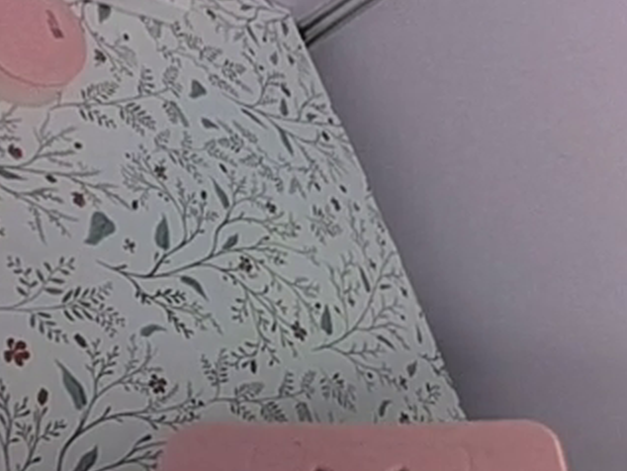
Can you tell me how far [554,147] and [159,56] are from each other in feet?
1.566

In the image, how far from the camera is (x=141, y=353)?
43.0 cm

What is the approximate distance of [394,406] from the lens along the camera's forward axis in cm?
65.0

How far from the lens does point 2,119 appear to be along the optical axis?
0.423 m

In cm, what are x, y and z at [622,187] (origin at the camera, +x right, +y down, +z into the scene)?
(36.4, -6.3, 74.4)

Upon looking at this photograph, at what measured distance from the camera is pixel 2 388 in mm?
337

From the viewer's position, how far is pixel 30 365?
0.359m

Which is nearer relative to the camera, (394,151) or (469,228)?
(469,228)

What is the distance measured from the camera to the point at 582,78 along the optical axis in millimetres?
769

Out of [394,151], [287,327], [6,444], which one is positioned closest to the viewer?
[6,444]

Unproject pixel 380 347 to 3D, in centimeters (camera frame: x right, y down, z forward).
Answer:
(6.9, 11.4, 68.2)

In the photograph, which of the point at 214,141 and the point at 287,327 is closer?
the point at 287,327

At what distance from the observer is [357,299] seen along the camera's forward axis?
69.0cm

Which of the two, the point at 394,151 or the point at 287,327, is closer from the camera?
the point at 287,327

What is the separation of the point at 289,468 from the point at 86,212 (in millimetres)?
394

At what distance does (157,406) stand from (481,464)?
0.362 metres

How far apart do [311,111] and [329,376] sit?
358 mm

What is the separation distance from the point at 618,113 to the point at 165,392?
2.011 feet

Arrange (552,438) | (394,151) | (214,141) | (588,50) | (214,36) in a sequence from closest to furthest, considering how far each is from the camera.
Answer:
(552,438) → (214,141) → (214,36) → (588,50) → (394,151)

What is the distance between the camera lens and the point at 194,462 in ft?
0.298

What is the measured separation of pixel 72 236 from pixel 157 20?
291 mm

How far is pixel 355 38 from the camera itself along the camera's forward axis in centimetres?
94.1

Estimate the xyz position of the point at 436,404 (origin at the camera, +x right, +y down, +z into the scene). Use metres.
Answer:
(0.136, 0.187, 0.725)
